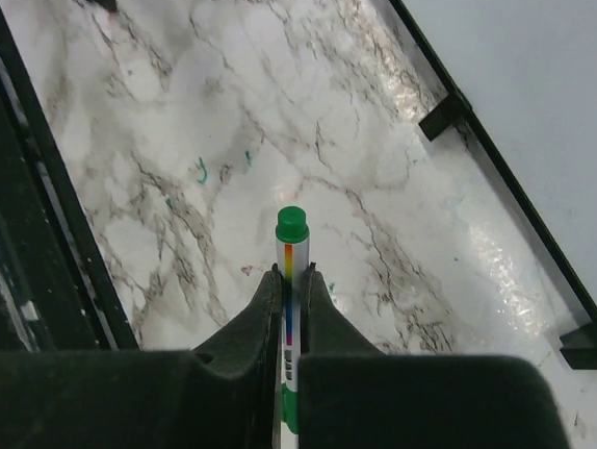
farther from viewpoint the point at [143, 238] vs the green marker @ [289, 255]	The point at [143, 238].
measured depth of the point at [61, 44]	33.0 cm.
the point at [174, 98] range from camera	29.9 cm.
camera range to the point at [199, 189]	29.4 cm.
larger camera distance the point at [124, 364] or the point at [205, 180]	The point at [205, 180].
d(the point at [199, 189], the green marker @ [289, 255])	18.2 cm.
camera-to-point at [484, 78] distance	19.6 cm.
